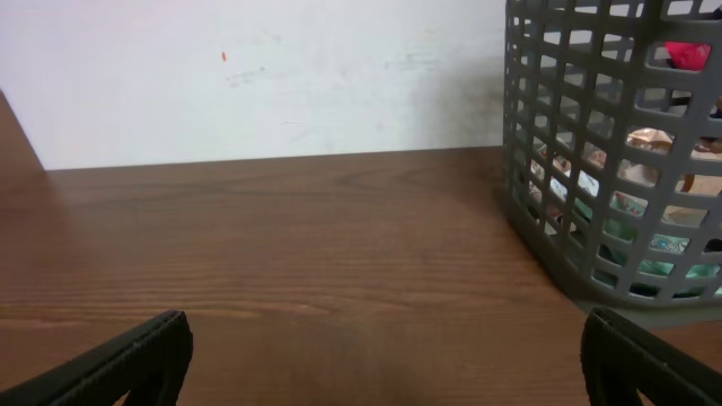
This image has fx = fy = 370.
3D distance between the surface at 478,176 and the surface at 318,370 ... 36.5 cm
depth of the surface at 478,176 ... 53.1 cm
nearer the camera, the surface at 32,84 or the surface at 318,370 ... the surface at 318,370
